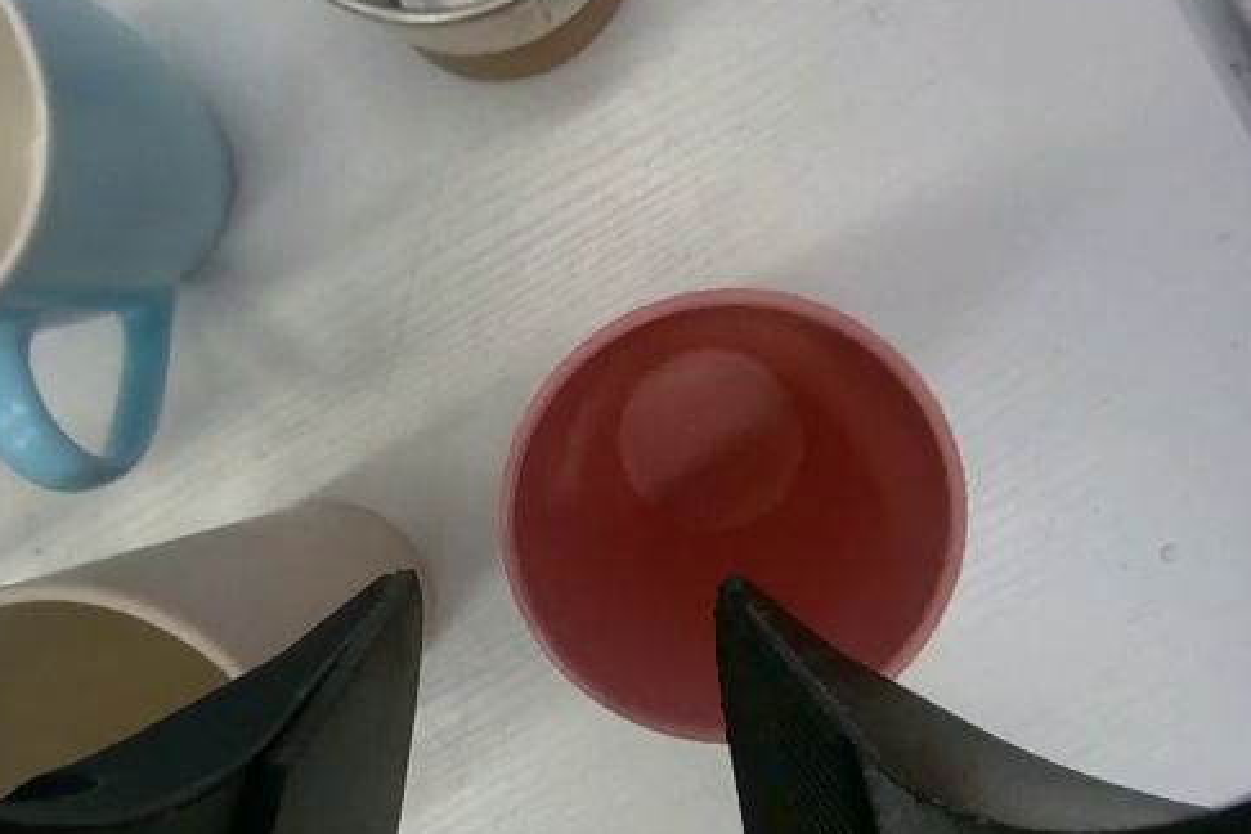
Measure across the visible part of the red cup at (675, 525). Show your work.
Real size ≈ 7.5 cm
Opposite edges: (514, 585), (946, 426)
Size in the image = √((946 - 514)² + (585 - 426)²) = 460 px
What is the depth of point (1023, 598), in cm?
27.3
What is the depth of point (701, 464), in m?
0.27
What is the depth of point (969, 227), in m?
0.26
